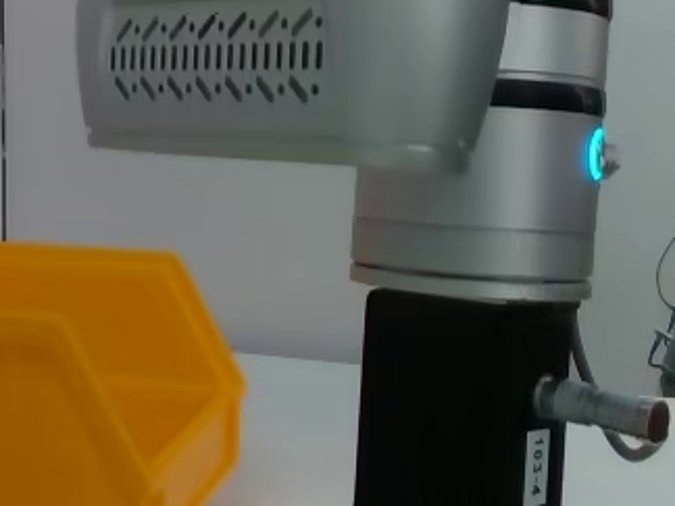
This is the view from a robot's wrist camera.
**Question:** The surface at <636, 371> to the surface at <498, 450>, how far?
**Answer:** 221.8 centimeters.

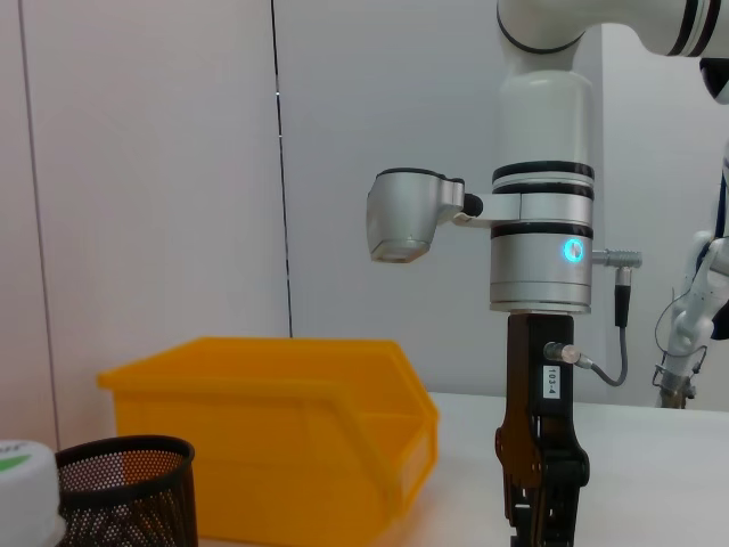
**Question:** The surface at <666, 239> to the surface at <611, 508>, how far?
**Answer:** 190.5 centimeters.

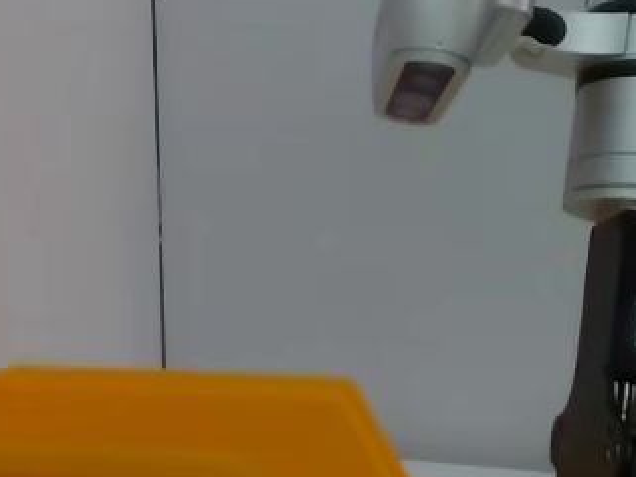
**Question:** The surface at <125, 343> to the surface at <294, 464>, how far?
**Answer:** 34.2 centimeters.

